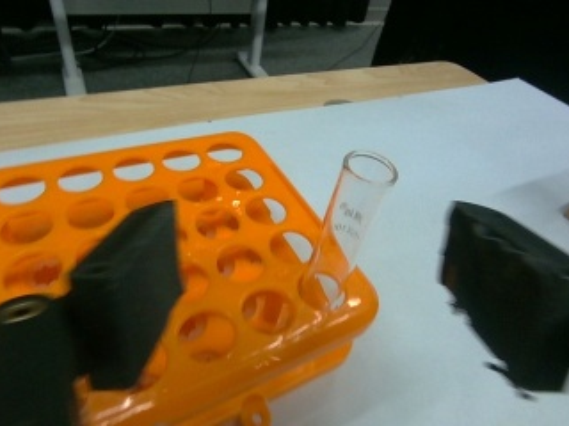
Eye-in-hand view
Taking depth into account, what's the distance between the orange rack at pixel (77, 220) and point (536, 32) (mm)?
1158 mm
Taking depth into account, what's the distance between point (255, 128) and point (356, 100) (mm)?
156 mm
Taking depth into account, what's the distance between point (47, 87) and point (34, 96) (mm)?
74 mm
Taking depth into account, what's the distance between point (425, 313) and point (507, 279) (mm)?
138 mm
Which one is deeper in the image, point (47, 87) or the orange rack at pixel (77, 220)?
Point (47, 87)
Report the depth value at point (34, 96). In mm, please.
1357 mm
